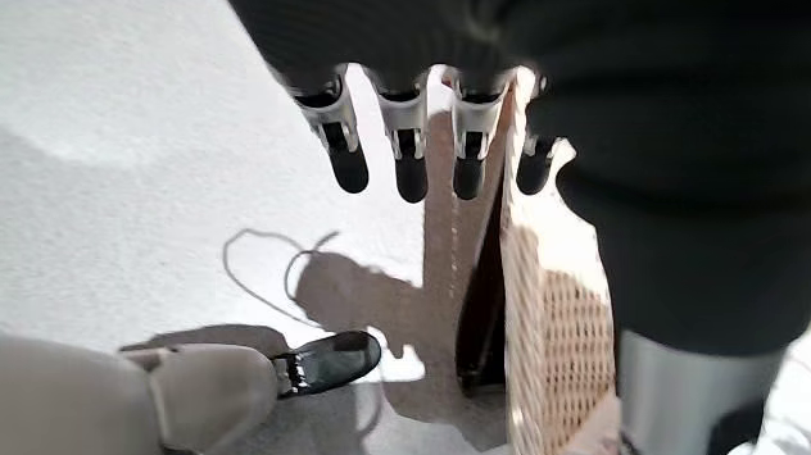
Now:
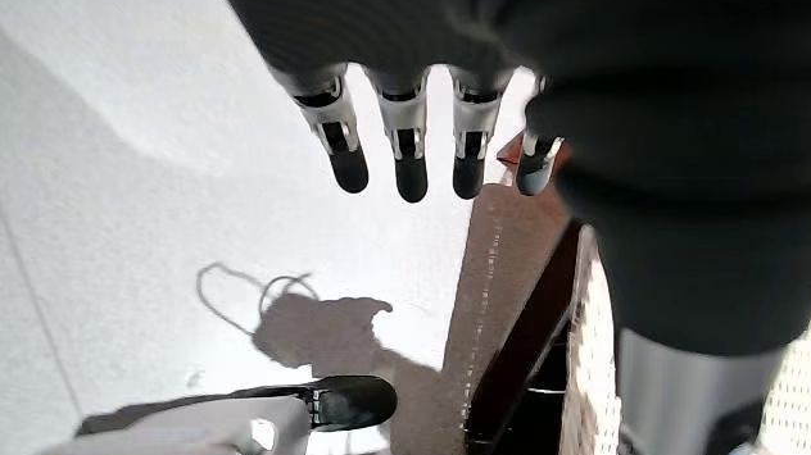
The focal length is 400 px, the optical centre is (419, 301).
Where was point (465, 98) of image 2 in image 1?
on the gripper
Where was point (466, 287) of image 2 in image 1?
[433, 226]
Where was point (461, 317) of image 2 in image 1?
[433, 257]
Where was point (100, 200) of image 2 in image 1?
[42, 210]
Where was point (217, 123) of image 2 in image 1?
[139, 105]
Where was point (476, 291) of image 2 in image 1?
[444, 228]
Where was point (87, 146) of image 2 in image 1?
[16, 158]
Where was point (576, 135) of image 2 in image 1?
on the gripper
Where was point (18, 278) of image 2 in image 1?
out of view
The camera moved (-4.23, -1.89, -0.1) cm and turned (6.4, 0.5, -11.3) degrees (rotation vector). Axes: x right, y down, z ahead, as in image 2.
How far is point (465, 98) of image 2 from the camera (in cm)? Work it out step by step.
Same point in image 1: it moves with the camera, so can't triangulate
Estimated depth: about 13.7 cm
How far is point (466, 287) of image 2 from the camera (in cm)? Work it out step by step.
Same point in image 1: (433, 226)
Lens distortion: small
Corrected for the turn = (433, 226) rotated by (-6.4, -0.5, 11.3) degrees = (439, 275)
Parallax in x = 439 - 466 = -27 px
Pixels from centre = 439 - 419 = 20 px
Depth = (focal length * move right - pixels from centre * move ahead) / parallax = (400 * (-4.23) - 20 * (-0.1)) / (-27) = (-1692 - (-2)) / (-27) = -1690 / (-27) = 62.6 cm
